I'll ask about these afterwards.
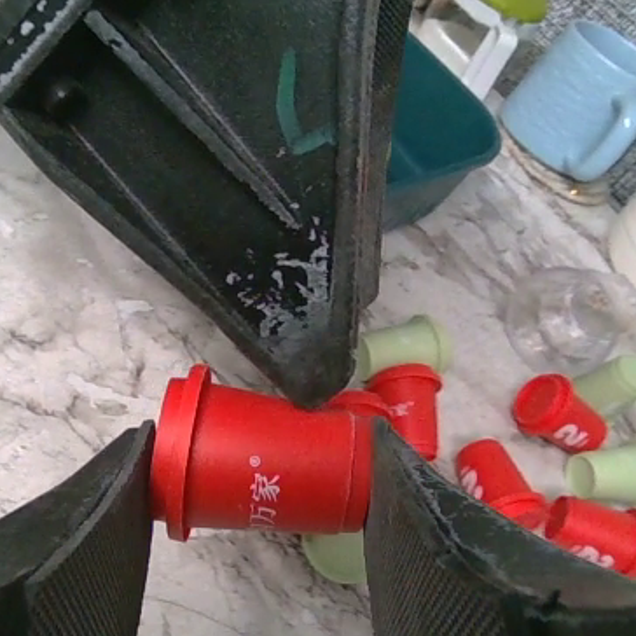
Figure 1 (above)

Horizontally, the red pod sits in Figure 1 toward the right.
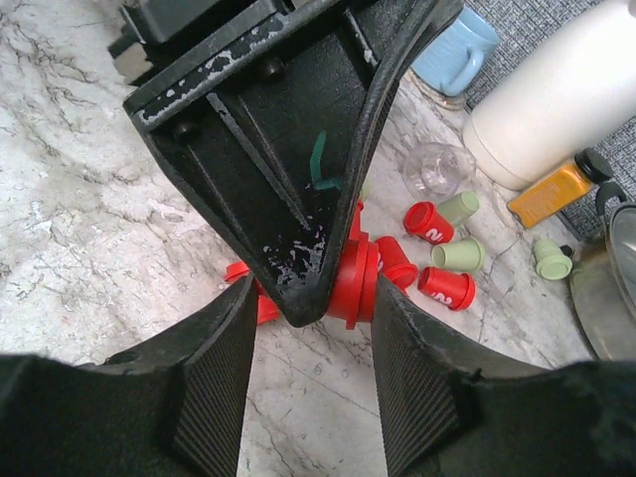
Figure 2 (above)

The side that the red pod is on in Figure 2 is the right.
